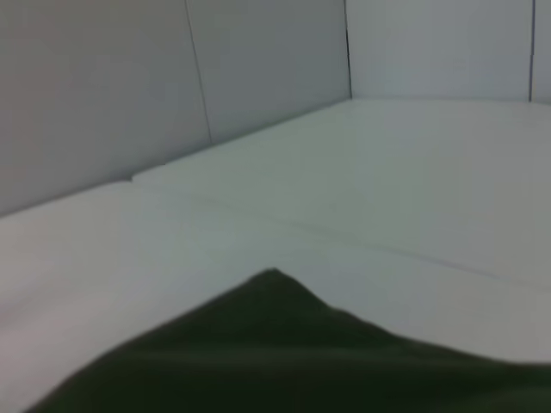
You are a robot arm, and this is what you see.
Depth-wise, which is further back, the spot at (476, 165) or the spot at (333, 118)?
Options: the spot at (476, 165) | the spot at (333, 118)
the spot at (333, 118)

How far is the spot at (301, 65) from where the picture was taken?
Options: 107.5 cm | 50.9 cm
107.5 cm

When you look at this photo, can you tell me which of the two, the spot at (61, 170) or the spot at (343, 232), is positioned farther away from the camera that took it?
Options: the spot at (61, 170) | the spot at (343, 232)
the spot at (61, 170)

